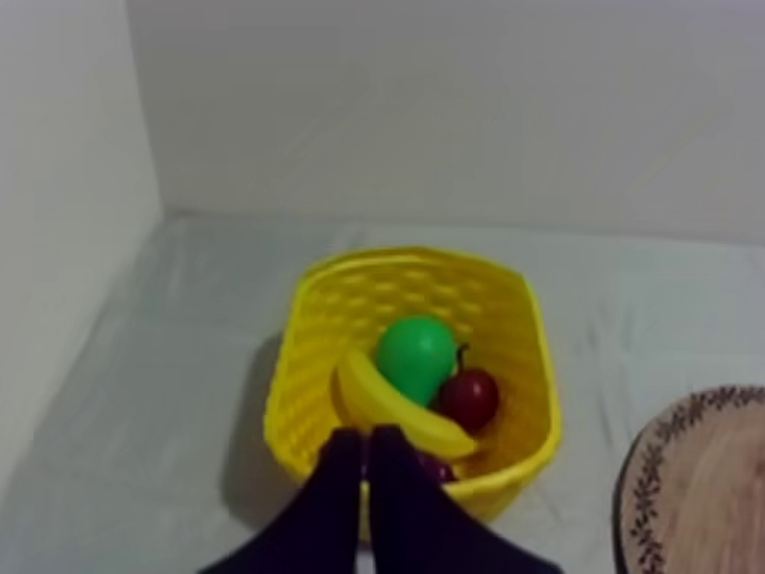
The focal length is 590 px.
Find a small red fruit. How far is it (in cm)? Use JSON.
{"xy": [468, 399], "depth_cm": 45.2}
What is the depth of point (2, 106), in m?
0.417
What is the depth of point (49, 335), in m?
0.519
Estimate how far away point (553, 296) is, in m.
0.607
